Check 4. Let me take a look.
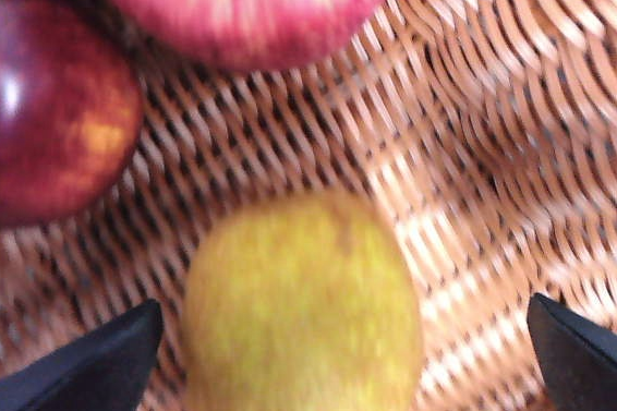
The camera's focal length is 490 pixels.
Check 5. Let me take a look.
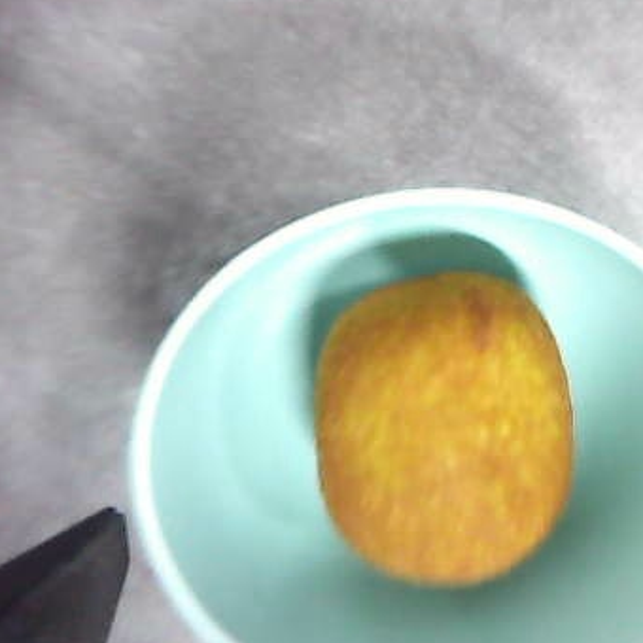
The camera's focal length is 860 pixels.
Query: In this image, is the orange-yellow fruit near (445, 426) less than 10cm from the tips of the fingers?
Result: Yes.
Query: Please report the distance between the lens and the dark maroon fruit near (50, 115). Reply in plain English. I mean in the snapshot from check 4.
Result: The dark maroon fruit near (50, 115) sits about 10.2cm away.
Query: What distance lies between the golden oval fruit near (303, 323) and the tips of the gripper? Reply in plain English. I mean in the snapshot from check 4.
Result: The golden oval fruit near (303, 323) is 1.7cm away.
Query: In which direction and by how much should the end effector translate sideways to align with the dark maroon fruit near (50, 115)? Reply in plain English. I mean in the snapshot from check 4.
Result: Should be 6.2cm left.
